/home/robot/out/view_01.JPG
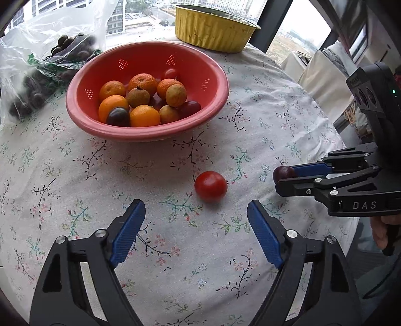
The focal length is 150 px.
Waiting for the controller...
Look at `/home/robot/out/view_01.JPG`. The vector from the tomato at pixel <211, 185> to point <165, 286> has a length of 11.1 cm.
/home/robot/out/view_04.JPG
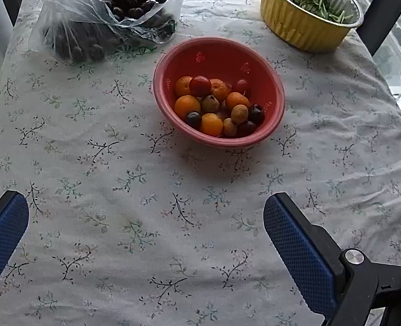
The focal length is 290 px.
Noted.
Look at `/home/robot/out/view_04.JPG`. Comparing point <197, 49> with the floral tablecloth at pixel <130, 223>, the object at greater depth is point <197, 49>.
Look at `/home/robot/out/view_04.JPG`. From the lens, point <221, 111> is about 43.6 cm away.
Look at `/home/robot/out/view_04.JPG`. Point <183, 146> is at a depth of 41.8 cm.
